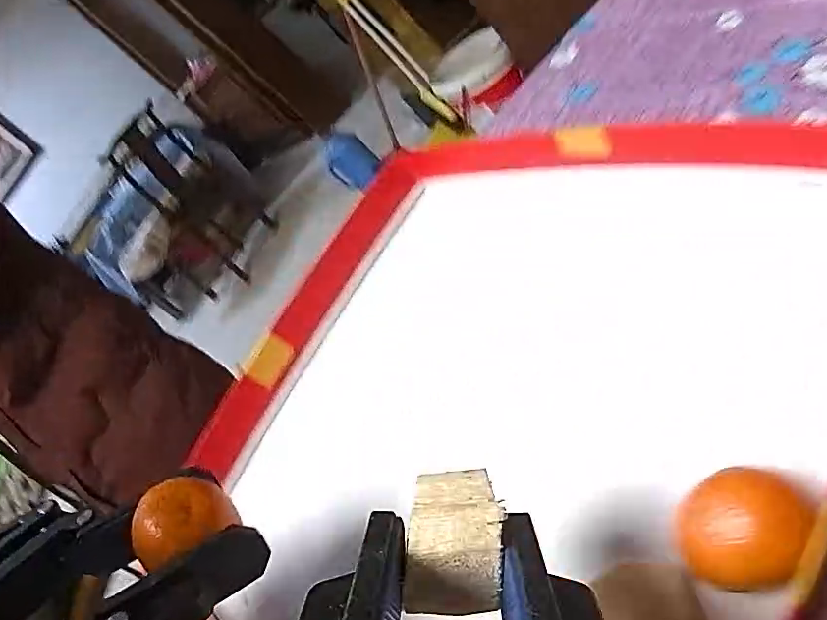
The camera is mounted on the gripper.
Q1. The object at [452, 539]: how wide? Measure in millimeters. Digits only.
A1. 18

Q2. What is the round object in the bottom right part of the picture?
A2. An orange-coloured citrus fruit

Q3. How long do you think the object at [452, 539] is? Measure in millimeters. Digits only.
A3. 30

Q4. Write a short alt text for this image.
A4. Black grippers and orange fruits at a white surface edged in red and yellow, inside a home.

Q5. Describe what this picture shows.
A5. A tilted view of a room shows a white board with a red and yellow border, two orange fruits, and a pale block between black gripper jaws, with a chair and a purple flowered cloth further back.

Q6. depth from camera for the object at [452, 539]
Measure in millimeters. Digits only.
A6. 110

